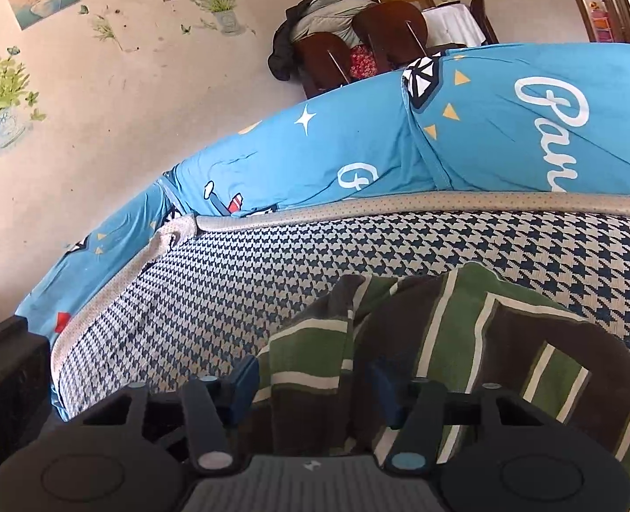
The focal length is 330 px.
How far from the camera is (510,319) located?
0.554 feet

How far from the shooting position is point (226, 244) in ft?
2.026

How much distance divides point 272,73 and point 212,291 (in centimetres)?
157.4

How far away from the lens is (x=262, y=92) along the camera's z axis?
1601 mm

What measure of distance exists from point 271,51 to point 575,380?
1.997 metres

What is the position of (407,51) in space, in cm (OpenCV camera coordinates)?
(44.8, -100.8, 133.2)

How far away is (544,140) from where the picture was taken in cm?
27.9

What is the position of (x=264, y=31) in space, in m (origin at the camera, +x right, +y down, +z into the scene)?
(-0.287, -1.336, 1.590)

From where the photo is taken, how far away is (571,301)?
0.633 ft

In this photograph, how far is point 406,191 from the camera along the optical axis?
42.2 cm

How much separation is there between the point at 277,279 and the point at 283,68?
1.554 metres

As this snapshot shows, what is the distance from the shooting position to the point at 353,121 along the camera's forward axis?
437 mm

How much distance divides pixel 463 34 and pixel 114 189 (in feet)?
6.050

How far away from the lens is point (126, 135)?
1112 millimetres

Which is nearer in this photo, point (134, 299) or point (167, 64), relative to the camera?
point (134, 299)

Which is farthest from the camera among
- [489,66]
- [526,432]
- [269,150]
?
[269,150]

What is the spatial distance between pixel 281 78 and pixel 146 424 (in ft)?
6.238

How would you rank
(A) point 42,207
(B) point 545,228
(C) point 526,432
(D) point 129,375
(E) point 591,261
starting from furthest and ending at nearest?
(A) point 42,207
(D) point 129,375
(B) point 545,228
(E) point 591,261
(C) point 526,432

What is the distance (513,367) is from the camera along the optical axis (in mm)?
156

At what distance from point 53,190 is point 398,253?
1.215 metres

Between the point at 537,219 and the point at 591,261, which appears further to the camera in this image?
the point at 537,219

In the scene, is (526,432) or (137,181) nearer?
(526,432)

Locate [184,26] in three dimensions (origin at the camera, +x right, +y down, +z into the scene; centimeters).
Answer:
(-63.1, -116.2, 124.2)
